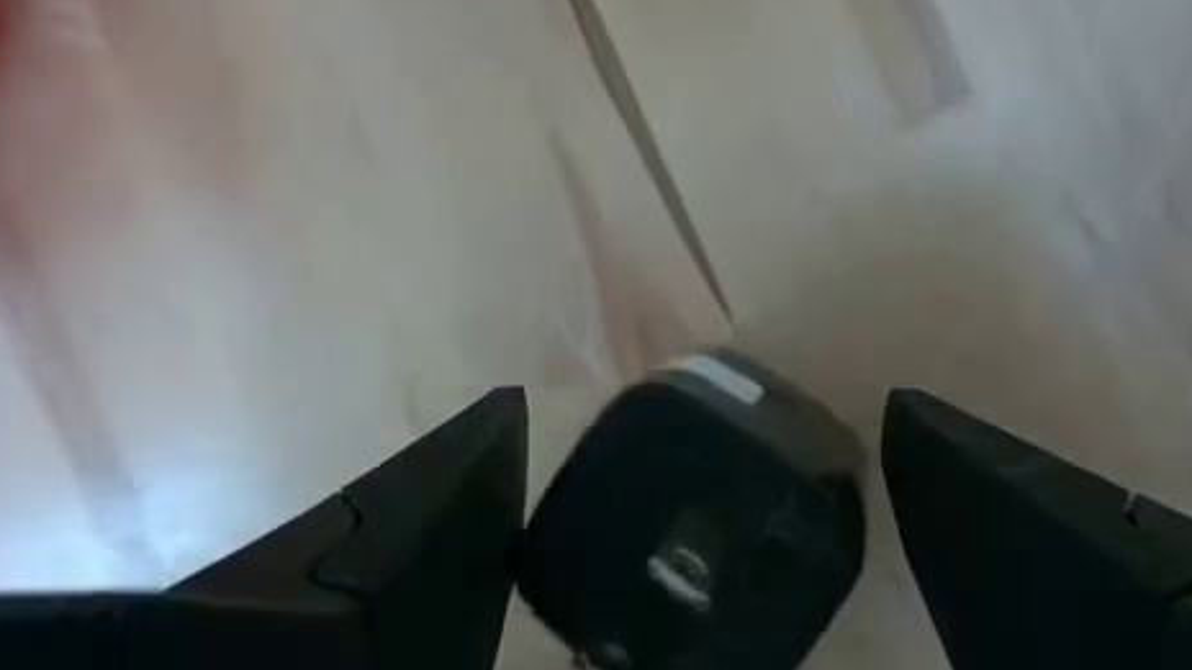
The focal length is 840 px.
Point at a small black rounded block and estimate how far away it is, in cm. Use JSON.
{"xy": [692, 542], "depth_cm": 8.7}
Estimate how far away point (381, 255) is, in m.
0.140
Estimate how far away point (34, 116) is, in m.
0.161
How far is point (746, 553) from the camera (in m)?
0.086
